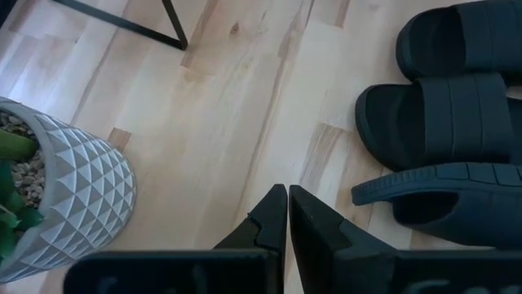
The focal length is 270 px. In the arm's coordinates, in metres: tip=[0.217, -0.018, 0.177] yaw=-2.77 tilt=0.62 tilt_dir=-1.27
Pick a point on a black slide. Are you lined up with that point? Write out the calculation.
Black slide: pixel (455, 200)
Going straight down, the gripper lands at: (265, 212)
Gap right in the image ≈ 0.143 m
Gap up in the image ≈ 0.006 m
Image right, in the arm's axes = (cos(yaw), sin(yaw)) = (cos(-2.77), sin(-2.77)) = (-0.932, -0.363)
Image up, in the arm's axes = (-sin(yaw), cos(yaw)) = (0.363, -0.932)
Move = gap right × image right + gap up × image up = 0.143 × (-0.932, -0.363) + 0.006 × (0.363, -0.932) = (-0.131, -0.058) m
New position = tip + move = (0.217, -0.018) + (-0.131, -0.058) = (0.086, -0.076) m
Length of the move = √((-0.131)² + (-0.058)²) = 0.143 m
Lined up (within 0.02 m)? 0.143 ≥ 0.02, so no
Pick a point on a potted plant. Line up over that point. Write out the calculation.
Potted plant: pixel (68, 182)
Going straight down, the gripper lands at: (265, 212)
Gap right in the image ≈ -0.138 m
Gap up in the image ≈ 0.015 m
Image right, in the arm's axes = (cos(yaw), sin(yaw)) = (cos(-2.77), sin(-2.77)) = (-0.932, -0.363)
Image up, in the arm's axes = (-sin(yaw), cos(yaw)) = (0.363, -0.932)
Move = gap right × image right + gap up × image up = -0.138 × (-0.932, -0.363) + 0.015 × (0.363, -0.932) = (0.134, 0.036) m
New position = tip + move = (0.217, -0.018) + (0.134, 0.036) = (0.351, 0.018) m
Length of the move = √(0.134² + 0.036²) = 0.139 m
Lined up before the move (within 0.02 m)? 0.139 ≥ 0.02, so no
